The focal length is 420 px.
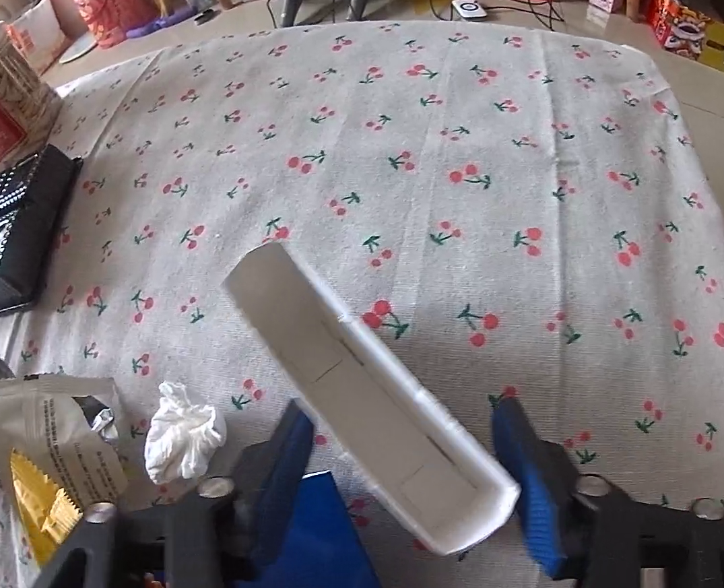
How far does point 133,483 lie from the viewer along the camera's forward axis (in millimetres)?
148

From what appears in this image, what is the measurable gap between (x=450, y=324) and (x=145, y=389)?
0.14 meters

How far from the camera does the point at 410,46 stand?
0.23 m

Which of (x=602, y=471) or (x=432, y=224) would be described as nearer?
(x=602, y=471)

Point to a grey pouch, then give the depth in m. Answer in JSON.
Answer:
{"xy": [58, 428], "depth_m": 0.119}

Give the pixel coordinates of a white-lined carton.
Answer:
[348,361]

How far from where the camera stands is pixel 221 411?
0.510ft

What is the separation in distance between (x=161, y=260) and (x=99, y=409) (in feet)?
0.27

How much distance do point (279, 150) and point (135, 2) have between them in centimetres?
135.8

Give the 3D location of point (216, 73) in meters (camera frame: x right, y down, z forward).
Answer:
(-0.106, -0.155, 0.251)

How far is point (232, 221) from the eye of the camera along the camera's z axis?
0.631ft

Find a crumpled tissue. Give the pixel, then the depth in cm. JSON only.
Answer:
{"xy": [183, 438], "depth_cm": 13.5}

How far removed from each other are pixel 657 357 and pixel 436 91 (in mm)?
173

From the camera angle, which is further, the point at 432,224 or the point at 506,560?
the point at 432,224

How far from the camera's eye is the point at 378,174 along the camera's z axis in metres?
0.19

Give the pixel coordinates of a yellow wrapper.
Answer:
(42, 502)

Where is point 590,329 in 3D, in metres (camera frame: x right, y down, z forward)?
(0.087, 0.013, 0.142)

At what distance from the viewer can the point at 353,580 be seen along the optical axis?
107 mm

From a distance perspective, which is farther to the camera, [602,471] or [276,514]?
[602,471]

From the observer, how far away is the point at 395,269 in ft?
0.55

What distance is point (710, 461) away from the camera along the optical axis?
112mm
